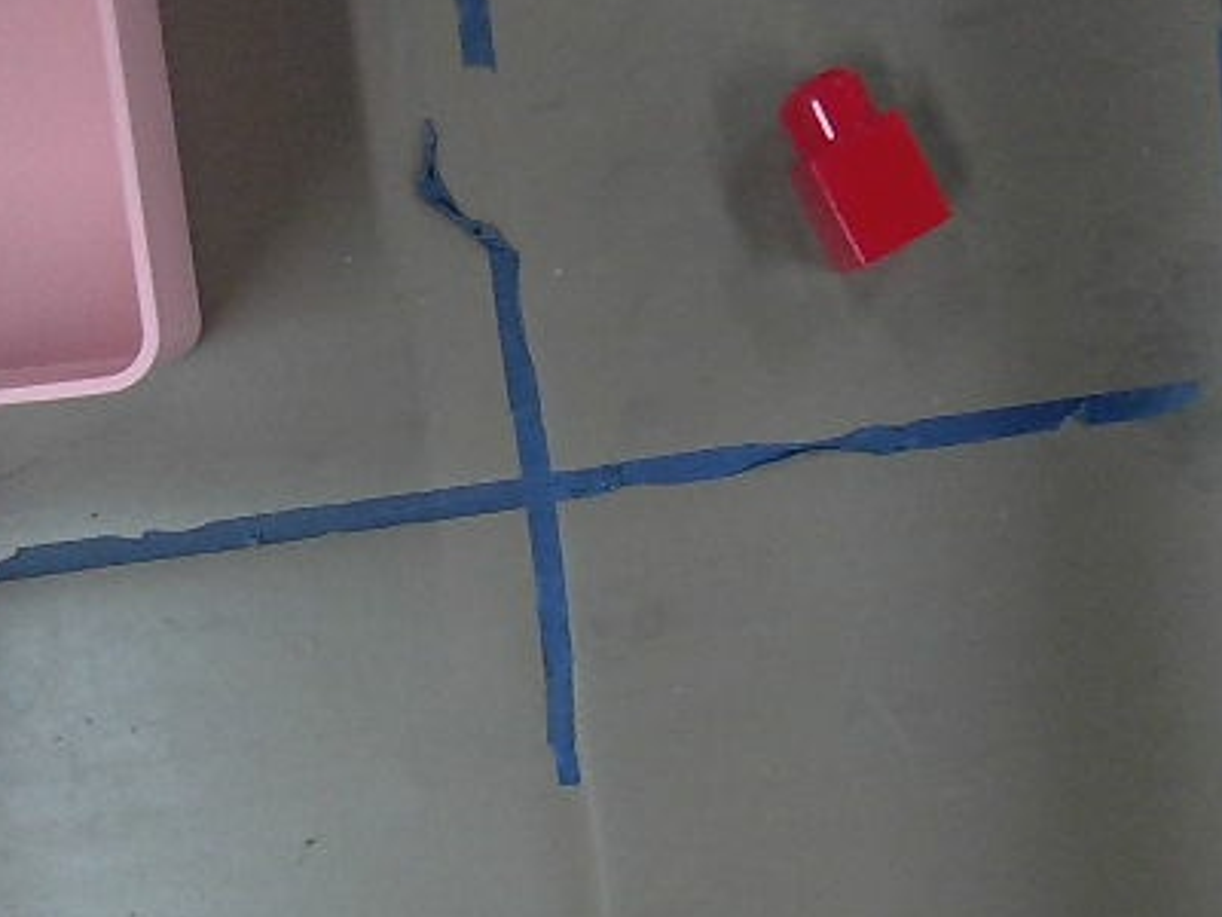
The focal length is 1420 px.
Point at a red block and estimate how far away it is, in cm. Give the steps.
Pixel: (869, 184)
Edges: (813, 78), (899, 250)
Span in pixels = √((899 − 813)² + (250 − 78)²) = 192 px
True span ≈ 5.8 cm
Distance = focal length × true span ÷ span in pixels = 1420 × 5.8 ÷ 192 = 42.9 cm
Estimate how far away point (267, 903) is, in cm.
49.5
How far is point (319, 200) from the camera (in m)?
0.454
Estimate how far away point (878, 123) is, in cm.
42.2
